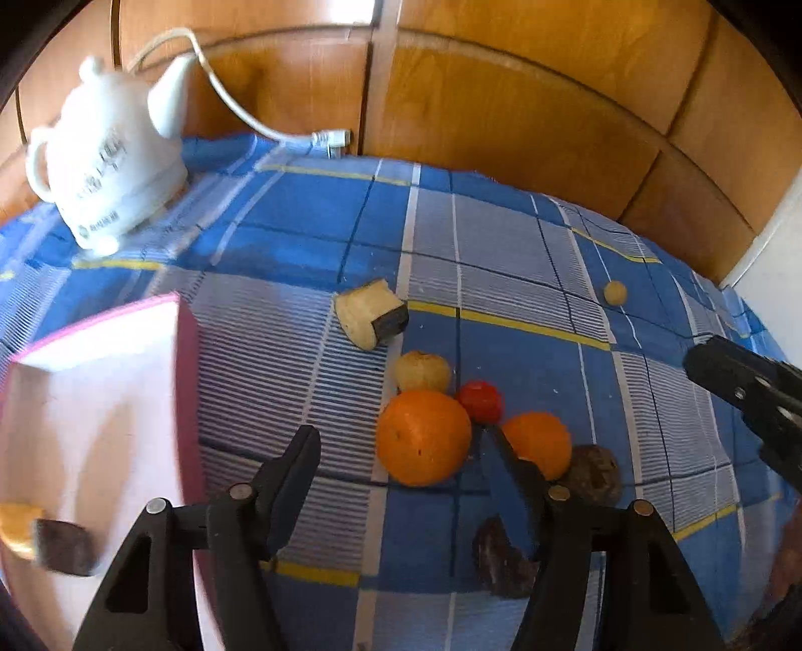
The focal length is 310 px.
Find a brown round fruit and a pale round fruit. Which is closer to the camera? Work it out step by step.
Brown round fruit: at (594, 473), depth ≈ 12.4 cm
Pale round fruit: at (422, 372), depth ≈ 14.6 cm
Compare the depths: 12.4 < 14.6
Answer: brown round fruit
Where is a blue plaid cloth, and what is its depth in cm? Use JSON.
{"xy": [311, 216], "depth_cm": 22.3}
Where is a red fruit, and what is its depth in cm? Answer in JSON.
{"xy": [480, 401], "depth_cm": 14.3}
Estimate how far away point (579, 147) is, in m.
0.277
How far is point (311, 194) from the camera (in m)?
0.240
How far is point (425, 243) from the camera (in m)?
0.227
